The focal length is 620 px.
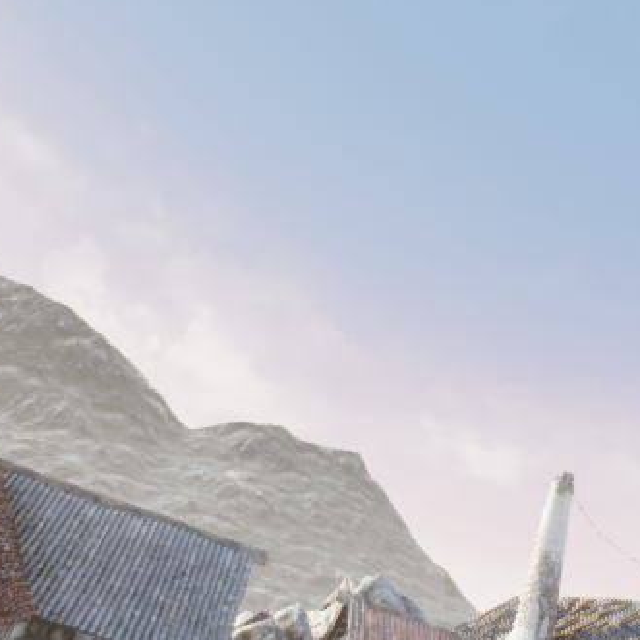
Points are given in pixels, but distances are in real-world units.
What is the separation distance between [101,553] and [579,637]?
1477cm

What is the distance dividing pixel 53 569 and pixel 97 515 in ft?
6.69

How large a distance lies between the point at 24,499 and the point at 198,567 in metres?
4.84

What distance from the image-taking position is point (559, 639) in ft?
61.6

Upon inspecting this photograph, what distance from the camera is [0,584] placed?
460 inches

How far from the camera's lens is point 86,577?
14654 mm

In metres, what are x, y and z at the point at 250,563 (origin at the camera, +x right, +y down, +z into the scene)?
(-1.93, 6.97, 16.68)

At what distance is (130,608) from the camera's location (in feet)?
47.0

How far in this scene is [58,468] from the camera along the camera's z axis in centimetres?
7626

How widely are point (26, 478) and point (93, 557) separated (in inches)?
123

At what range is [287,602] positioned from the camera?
64.9m

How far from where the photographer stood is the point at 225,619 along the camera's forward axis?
14862mm

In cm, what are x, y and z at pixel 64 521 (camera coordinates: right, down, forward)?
(-663, 539, 1583)

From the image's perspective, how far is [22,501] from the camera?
15.9 meters

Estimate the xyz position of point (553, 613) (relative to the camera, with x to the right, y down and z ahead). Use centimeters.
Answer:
(759, 965, 1870)

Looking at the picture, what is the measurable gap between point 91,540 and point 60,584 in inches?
59.3

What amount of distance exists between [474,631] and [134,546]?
15.3 m

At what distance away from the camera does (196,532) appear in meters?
17.0
